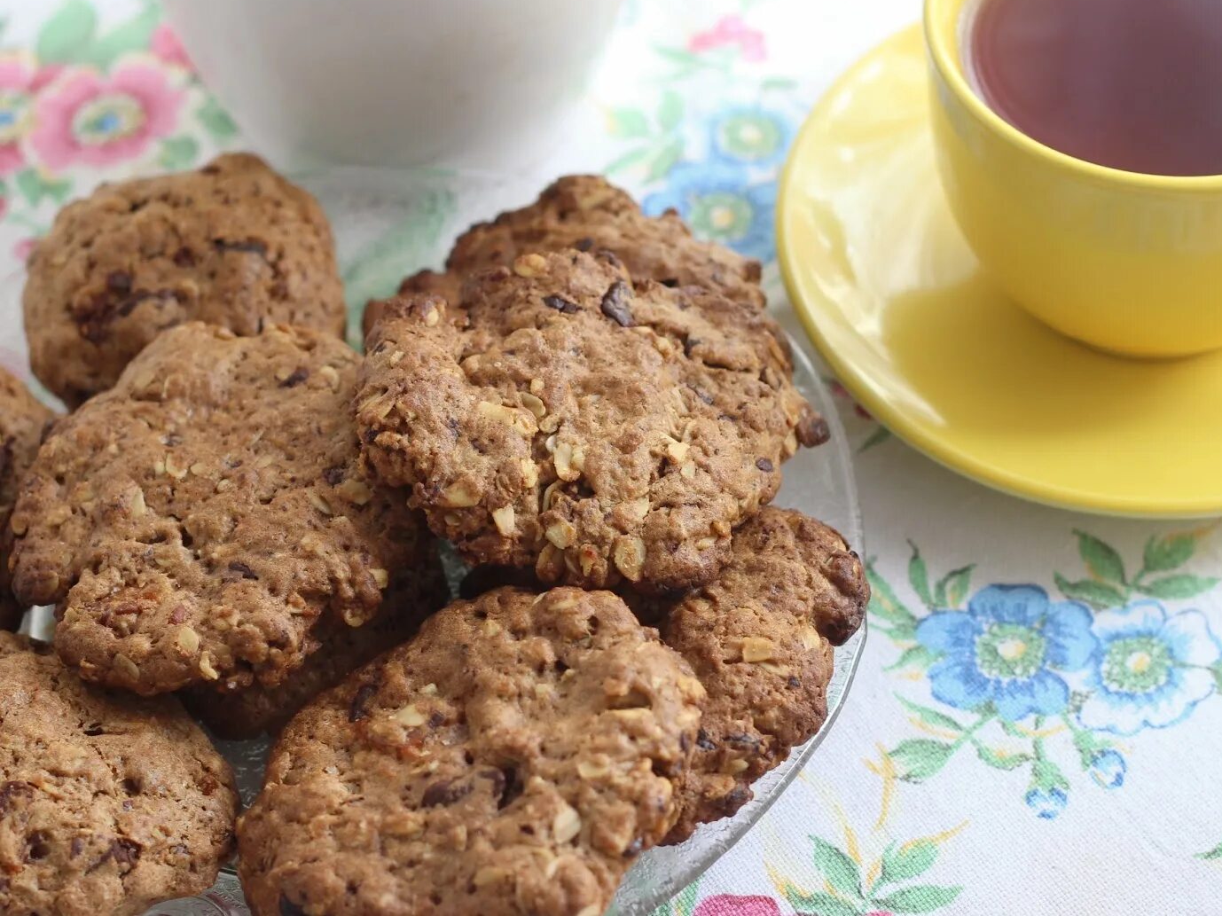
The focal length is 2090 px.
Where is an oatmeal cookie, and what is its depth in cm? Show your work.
Pixel: (578, 423)
Opposite edges: (361, 388), (791, 452)
Apparent span = √((791 - 361)² + (452 - 388)²) = 435 px
True span ≈ 7.6 cm
Depth = focal length × true span / apparent span = 2090 × 7.6 / 435 = 36.5 cm
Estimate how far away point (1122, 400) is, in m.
0.414
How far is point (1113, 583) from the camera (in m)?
0.412
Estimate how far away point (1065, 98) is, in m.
0.396
